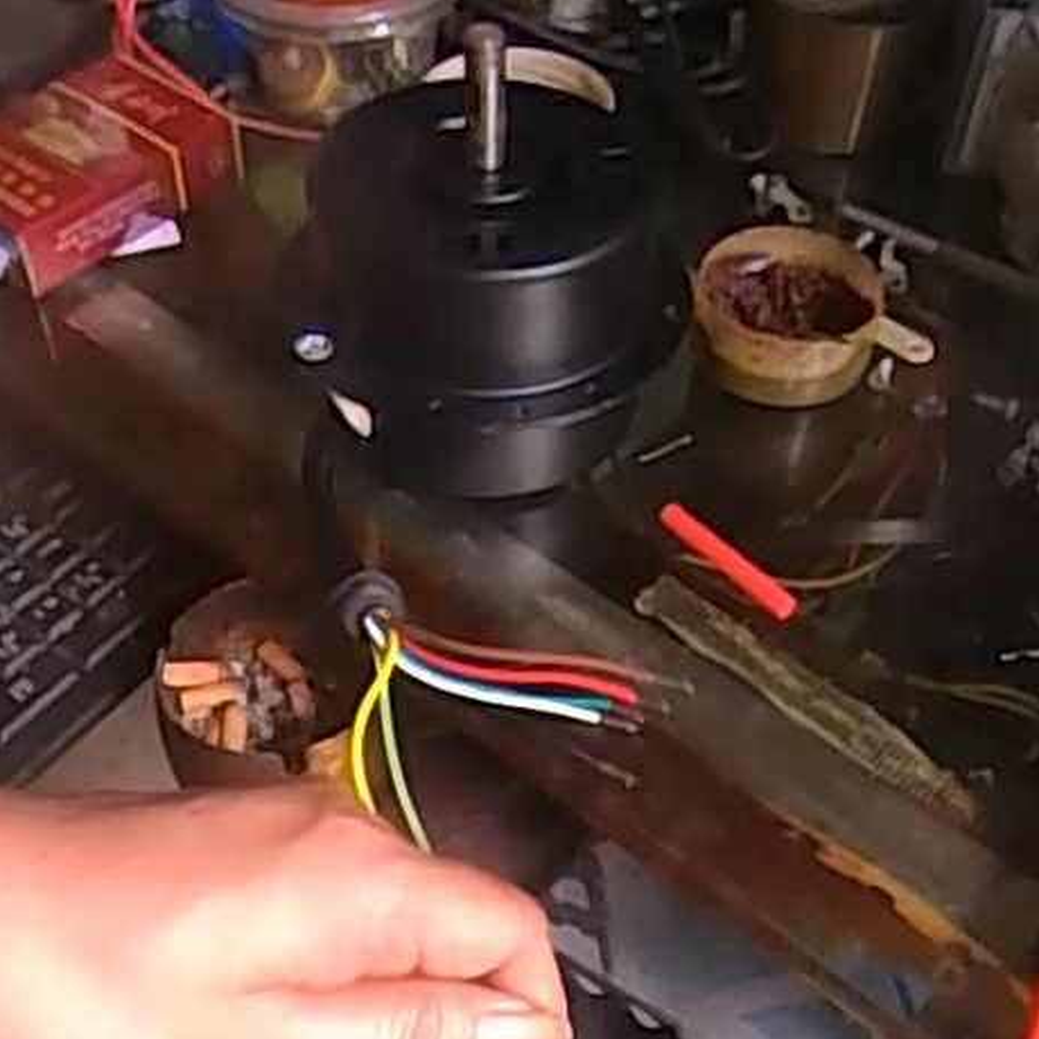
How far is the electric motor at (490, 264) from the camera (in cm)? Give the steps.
Edges: (490, 26), (490, 503)
Actual span ~ 12.4 cm
Span in the image = 503 - 26 = 477 px
Focal length ~ 1440 px
Distance = focal length * actual span / span in the image = 1440 * 12.4 / 477 = 37.4 cm
